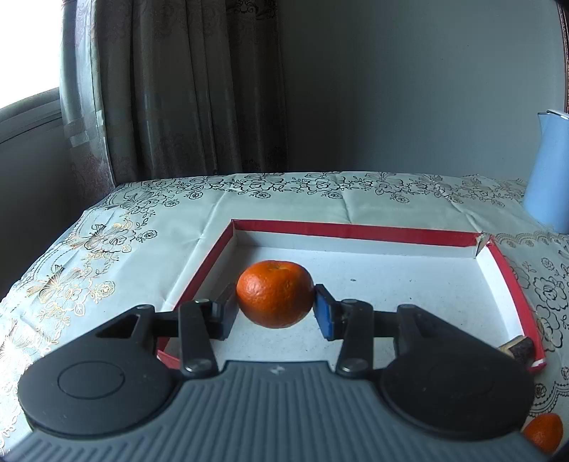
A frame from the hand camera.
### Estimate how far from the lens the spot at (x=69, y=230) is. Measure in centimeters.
About 37.7 cm.

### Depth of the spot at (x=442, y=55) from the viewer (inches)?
About 27.5 in.

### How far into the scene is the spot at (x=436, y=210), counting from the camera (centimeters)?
About 37.6 cm.

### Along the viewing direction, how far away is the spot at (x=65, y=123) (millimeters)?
About 487 mm.

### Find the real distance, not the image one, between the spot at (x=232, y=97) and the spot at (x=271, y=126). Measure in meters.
About 0.376 m.

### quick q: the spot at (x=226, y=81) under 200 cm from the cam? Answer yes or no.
Yes.

